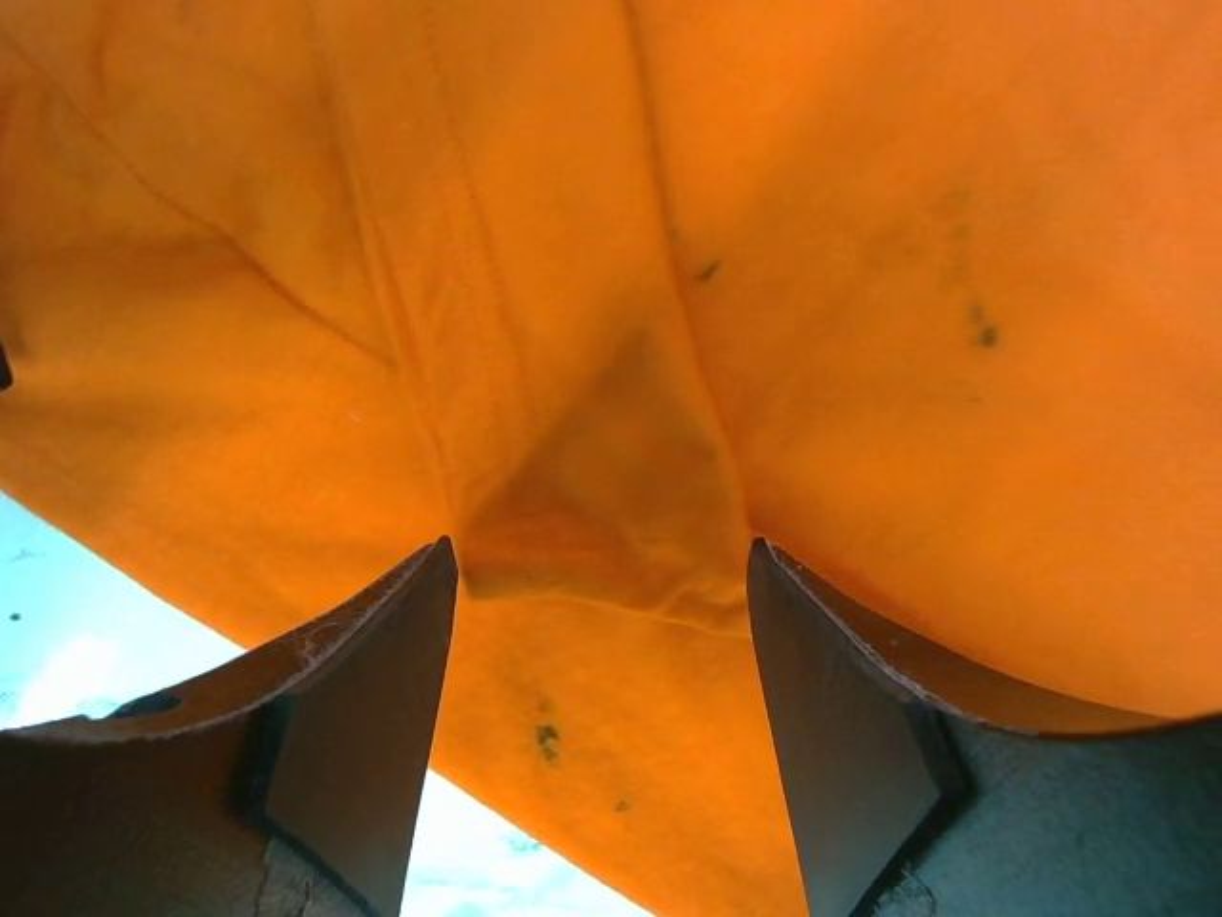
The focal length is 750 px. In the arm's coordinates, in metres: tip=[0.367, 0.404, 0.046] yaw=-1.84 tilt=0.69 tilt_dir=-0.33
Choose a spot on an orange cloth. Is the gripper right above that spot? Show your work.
Orange cloth: at (600, 291)
Going straight down, the gripper lands at: (594, 541)
Gap right in the picture: about 0.002 m
Gap up in the picture: about 0.054 m
Picture right, in the arm's axes = (cos(yaw), sin(yaw)) = (cos(-1.84), sin(-1.84)) = (-0.266, -0.964)
Picture up, in the arm's axes = (-sin(yaw), cos(yaw)) = (0.964, -0.266)
Move = gap right * picture right + gap up * picture up = 0.002 * (-0.266, -0.964) + 0.054 * (0.964, -0.266) = (0.052, -0.016) m
Target = tip + move = (0.367, 0.404) + (0.052, -0.016) = (0.419, 0.388) m
Length of the move = sqrt(0.052^2 + (-0.016)^2) = 0.054 m
Lined up (within 0.02 m)? 0.054 >= 0.02, so no
